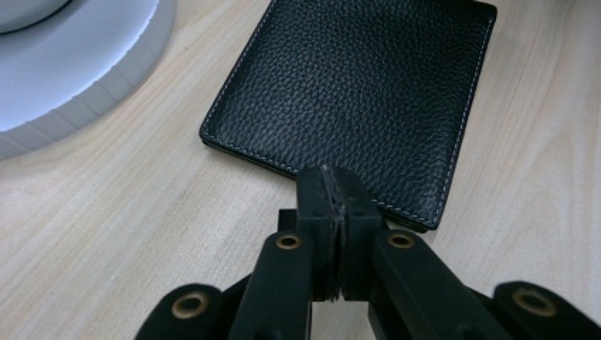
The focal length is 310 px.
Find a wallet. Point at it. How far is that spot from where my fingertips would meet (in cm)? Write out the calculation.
Where the fingertips would meet: pixel (326, 190), depth ≈ 11.4 cm
Wallet: pixel (347, 92), depth ≈ 12.6 cm
Ahead = object depth − fingertip depth = 12.6 − 11.4 = 1.2 cm
Right of the fingertips ≈ 1.0 cm
Down from the fingertips ≈ -3.9 cm
Distance = √(ahead² + right² + down²) = √(1.2² + 1.0² + (-3.9)²) = 4.2 cm
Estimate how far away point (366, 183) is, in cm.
11.3
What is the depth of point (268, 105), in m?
0.125
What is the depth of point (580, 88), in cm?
13.9
